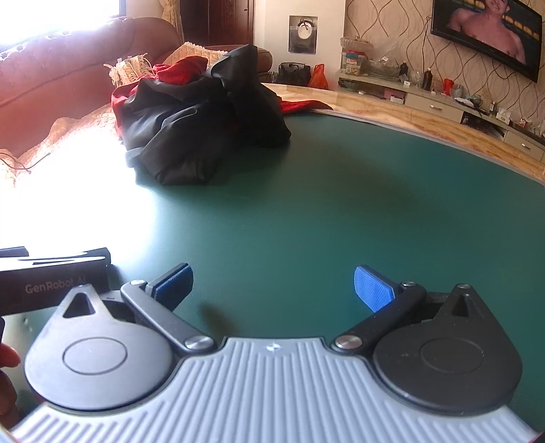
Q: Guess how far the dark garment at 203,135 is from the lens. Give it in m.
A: Roughly 0.24 m from the viewpoint.
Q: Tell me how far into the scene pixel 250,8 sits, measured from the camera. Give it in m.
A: Approximately 1.63 m.
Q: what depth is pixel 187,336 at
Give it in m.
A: 0.06 m.
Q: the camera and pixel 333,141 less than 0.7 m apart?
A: yes
